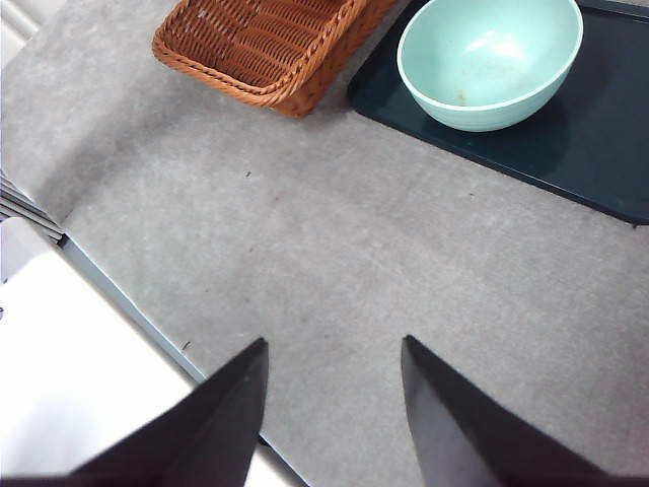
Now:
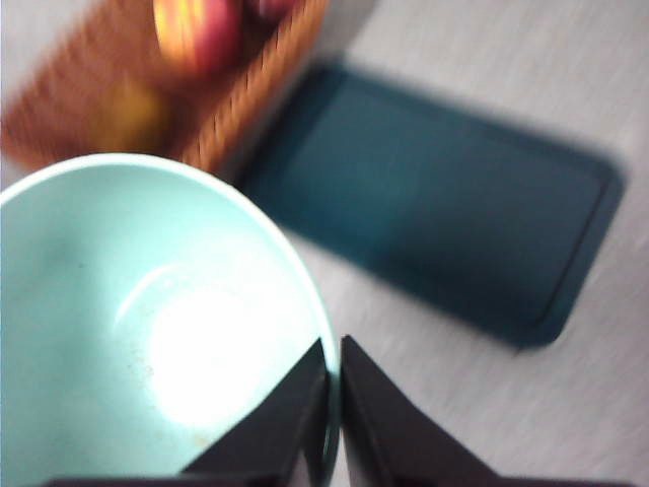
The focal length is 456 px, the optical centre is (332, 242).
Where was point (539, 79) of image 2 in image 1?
out of view
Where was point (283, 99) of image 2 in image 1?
[397, 19]
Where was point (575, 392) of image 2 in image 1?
out of view
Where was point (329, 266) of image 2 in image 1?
[433, 154]
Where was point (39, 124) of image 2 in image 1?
[187, 45]
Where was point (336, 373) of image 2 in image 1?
on the gripper
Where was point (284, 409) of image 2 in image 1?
on the gripper
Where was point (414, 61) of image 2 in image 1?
out of view
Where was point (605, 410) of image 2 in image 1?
out of view
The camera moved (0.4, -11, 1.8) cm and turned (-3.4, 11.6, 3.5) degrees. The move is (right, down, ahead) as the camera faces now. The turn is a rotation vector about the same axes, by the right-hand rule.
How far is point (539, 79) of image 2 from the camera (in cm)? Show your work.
In image 1: out of view, so can't triangulate
Depth by eye ~ 36.2 cm
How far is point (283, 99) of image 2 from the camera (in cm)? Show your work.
In image 1: (397, 19)
Lens distortion: small
Without the rotation = (397, 19) rotated by (3.4, -11.6, -3.5) degrees = (290, -15)
Parallax in y = -15 - 99 = -114 px
Pixels from centre = -15 - 242 = -257 px
Depth = (focal length * move down - pixels from centre * move ahead) / parallax = (456 * (-11) - (-257) * 1.8) / (-114) = (-5016 - (-462.6)) / (-114) = -4553.4 / (-114) = 39.9 cm
